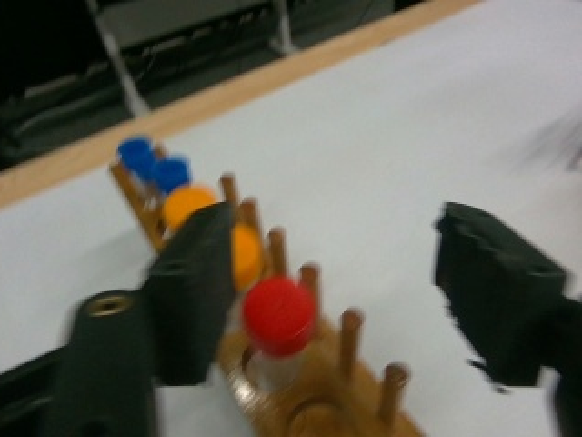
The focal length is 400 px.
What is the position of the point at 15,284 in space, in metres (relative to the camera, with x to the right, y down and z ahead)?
(-0.208, 0.050, 0.301)

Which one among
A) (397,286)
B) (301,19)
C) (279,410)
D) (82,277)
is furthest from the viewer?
(301,19)

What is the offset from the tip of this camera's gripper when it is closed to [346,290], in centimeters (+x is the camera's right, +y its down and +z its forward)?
(2.5, 4.0, 15.1)

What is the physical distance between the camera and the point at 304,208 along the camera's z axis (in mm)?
321

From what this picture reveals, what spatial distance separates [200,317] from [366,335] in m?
0.184

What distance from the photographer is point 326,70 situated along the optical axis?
1.561 feet

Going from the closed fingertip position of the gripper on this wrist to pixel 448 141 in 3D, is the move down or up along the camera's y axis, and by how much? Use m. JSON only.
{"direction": "up", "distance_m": 0.079}

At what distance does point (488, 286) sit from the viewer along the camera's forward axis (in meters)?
0.077

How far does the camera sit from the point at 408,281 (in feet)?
0.866

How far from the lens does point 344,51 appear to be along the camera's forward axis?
54.6 cm

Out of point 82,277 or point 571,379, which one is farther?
point 82,277

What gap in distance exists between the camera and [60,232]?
1.095ft

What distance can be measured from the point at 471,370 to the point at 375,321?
0.197 ft

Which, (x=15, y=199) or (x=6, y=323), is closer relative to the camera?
(x=6, y=323)

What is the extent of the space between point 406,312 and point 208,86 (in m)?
1.694

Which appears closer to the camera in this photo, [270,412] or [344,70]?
[270,412]

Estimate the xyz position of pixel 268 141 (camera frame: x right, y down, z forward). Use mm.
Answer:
(-22, -76, 391)

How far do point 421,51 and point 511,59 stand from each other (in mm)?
104

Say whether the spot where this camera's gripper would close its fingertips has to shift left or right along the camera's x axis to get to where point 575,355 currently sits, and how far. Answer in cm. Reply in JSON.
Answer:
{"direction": "right", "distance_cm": 3.4}

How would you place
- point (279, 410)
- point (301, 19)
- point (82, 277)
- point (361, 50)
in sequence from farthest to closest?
point (301, 19)
point (361, 50)
point (82, 277)
point (279, 410)

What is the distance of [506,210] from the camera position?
0.974 ft

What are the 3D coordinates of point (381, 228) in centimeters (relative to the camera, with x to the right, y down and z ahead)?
(6.8, 0.8, 29.8)

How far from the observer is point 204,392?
0.221 m

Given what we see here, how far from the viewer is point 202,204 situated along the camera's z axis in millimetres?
151

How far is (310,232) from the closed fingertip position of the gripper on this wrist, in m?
0.190

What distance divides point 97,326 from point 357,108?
1.277 feet

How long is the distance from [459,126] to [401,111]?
0.059 metres
